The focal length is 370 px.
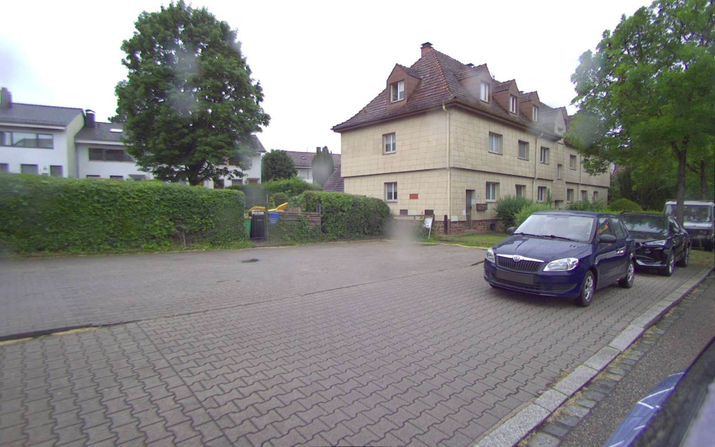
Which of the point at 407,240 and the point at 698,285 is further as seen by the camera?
the point at 407,240

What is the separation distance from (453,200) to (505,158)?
18.4 ft

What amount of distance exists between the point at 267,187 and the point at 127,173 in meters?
19.1

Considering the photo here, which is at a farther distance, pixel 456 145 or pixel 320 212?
pixel 456 145

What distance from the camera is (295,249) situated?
510 inches

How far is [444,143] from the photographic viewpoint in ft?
58.9

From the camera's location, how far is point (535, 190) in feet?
80.0

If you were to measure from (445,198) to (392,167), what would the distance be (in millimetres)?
3708

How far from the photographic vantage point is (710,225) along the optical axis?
614 inches

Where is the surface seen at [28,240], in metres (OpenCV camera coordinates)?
(-8.28, 0.53, 9.43)

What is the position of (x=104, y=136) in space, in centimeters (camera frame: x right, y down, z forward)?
(-2534, -812, 3777)

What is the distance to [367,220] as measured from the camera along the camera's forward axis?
17.7m

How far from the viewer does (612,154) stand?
49.1ft

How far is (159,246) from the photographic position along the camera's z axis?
11.5 metres

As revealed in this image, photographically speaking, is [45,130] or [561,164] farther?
[45,130]

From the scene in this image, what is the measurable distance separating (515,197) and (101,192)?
59.6ft

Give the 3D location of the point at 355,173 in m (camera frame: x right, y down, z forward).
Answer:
(0.18, -2.71, 22.65)

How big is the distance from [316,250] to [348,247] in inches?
56.5

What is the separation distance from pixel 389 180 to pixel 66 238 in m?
14.9

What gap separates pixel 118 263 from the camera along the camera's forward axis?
8.93m

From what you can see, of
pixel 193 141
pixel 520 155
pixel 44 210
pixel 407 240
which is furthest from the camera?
pixel 193 141

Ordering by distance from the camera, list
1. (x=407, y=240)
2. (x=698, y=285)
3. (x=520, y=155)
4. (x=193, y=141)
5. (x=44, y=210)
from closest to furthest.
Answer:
(x=698, y=285), (x=44, y=210), (x=407, y=240), (x=520, y=155), (x=193, y=141)

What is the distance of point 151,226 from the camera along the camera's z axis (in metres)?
11.4
